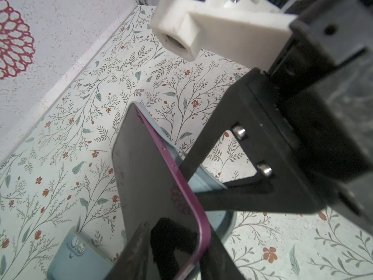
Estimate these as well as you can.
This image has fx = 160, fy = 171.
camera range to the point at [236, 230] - 24 cm.
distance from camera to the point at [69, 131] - 37 cm.
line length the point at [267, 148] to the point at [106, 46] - 58 cm.
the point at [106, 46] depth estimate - 49 cm.
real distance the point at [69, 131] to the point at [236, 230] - 41 cm.
